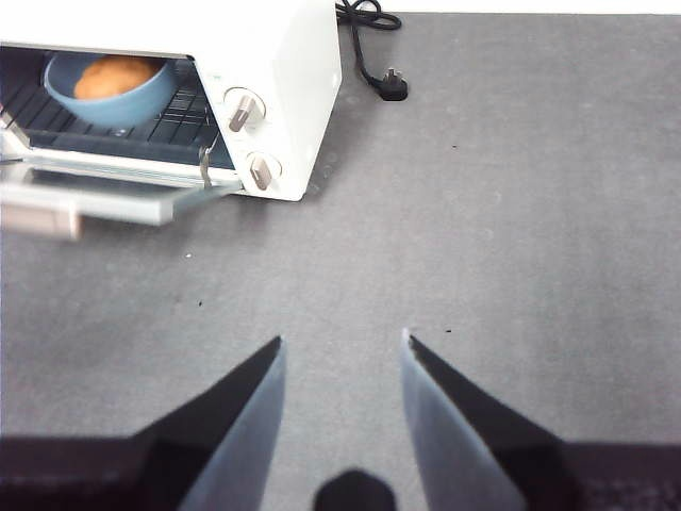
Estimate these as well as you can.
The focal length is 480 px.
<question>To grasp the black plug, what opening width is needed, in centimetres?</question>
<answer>It's about 3.9 cm across.</answer>
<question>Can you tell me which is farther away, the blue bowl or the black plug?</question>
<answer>The black plug is the farther one.</answer>
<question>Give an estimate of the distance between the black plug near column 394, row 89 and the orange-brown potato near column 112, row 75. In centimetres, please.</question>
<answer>roughly 33.5 cm</answer>
